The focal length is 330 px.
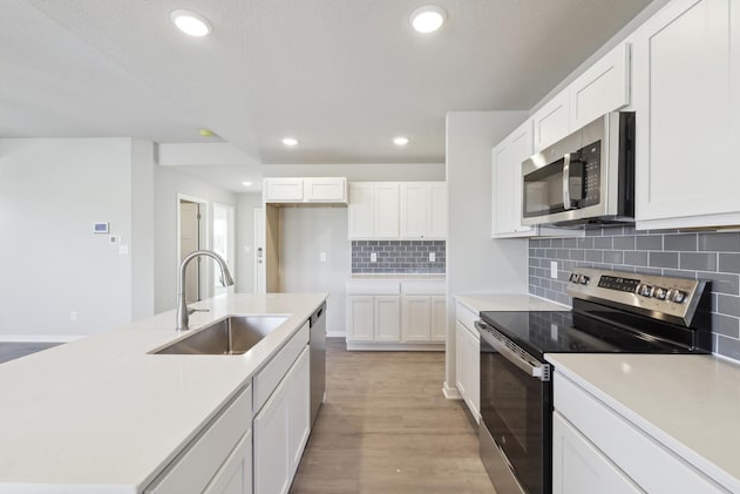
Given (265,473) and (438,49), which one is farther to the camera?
(438,49)

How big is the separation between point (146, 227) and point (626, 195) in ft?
15.7

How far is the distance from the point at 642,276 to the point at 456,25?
1495 millimetres

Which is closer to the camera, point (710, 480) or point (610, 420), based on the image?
point (710, 480)

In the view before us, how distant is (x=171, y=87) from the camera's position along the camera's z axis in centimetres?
231

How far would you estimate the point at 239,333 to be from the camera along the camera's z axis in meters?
1.96

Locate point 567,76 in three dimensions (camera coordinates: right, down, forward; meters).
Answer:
(1.31, -1.13, 2.17)

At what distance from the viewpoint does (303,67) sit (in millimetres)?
2058

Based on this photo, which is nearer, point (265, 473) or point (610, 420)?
point (610, 420)

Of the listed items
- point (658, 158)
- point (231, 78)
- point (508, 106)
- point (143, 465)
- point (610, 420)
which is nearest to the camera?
point (143, 465)

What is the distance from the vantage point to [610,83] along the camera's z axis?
1.31 meters

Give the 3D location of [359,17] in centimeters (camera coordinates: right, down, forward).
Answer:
(-5, -113, 160)

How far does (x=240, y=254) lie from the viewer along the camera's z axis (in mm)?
6438

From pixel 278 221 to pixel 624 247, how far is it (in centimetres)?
389

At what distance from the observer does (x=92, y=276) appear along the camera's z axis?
4074 millimetres

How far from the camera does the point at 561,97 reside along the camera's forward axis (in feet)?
5.57

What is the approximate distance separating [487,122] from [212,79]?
211 cm

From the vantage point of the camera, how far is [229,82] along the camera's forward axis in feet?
7.38

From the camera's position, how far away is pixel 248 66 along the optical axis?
6.69ft

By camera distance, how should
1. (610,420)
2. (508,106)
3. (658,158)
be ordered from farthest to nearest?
1. (508,106)
2. (658,158)
3. (610,420)

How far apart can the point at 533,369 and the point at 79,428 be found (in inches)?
53.5

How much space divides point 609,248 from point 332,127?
7.92 feet

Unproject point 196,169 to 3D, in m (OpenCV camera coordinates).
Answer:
(-2.45, -1.09, 4.59)
